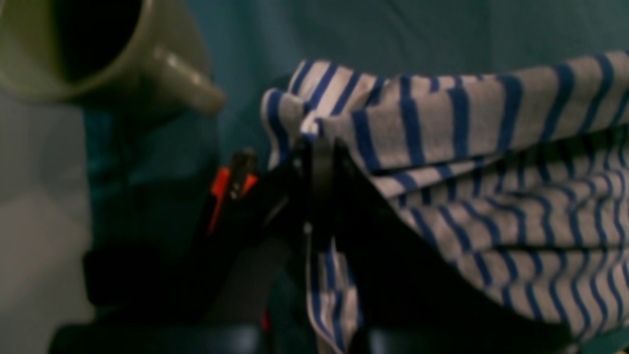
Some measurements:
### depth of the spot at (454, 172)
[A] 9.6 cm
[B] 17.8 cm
[B]

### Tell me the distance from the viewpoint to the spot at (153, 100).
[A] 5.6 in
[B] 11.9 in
[A]

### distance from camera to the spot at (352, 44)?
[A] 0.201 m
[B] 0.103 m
[A]

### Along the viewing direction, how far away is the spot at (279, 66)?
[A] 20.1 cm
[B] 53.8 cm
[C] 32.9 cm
[A]

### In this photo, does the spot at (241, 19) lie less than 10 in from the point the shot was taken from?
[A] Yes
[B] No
[A]

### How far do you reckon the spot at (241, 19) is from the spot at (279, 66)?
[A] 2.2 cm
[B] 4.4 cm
[B]

